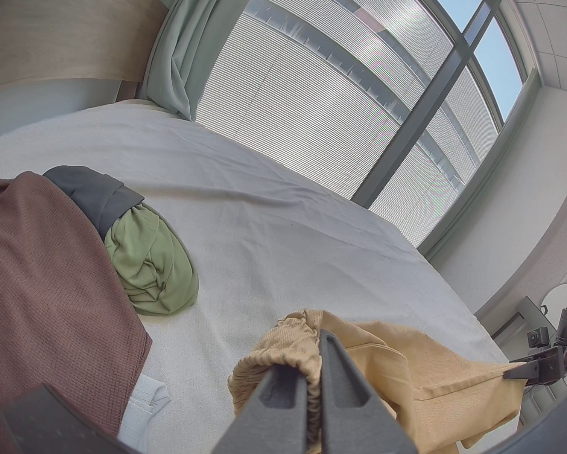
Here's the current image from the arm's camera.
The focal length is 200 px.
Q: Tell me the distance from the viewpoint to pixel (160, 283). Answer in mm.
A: 186
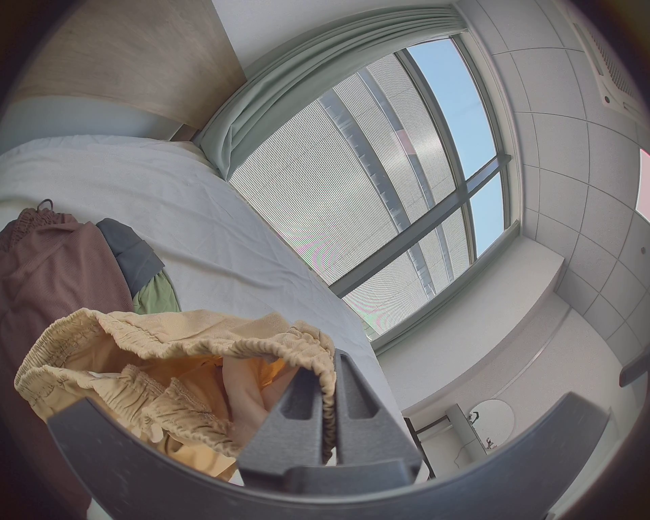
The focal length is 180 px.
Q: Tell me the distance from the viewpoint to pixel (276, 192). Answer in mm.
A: 1104
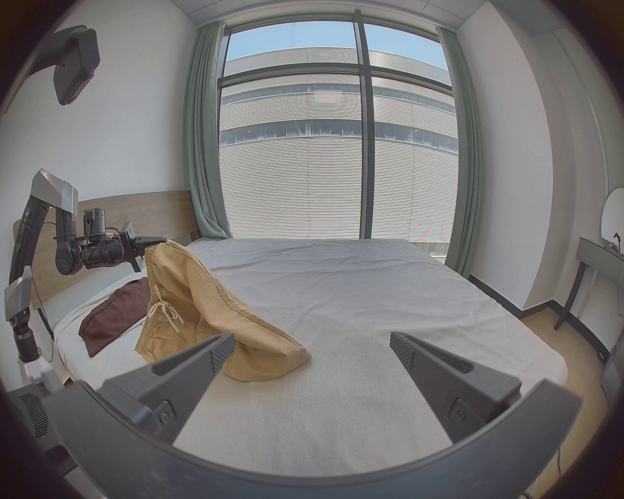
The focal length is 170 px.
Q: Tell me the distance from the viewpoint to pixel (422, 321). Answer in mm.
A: 445
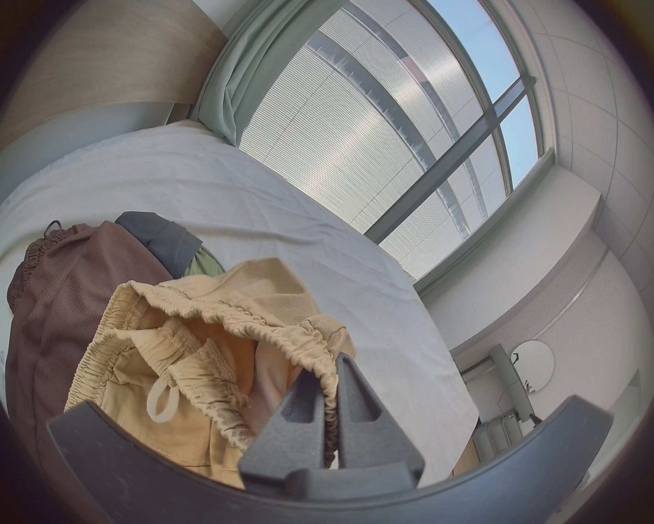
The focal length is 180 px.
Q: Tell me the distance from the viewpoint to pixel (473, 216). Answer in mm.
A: 1550
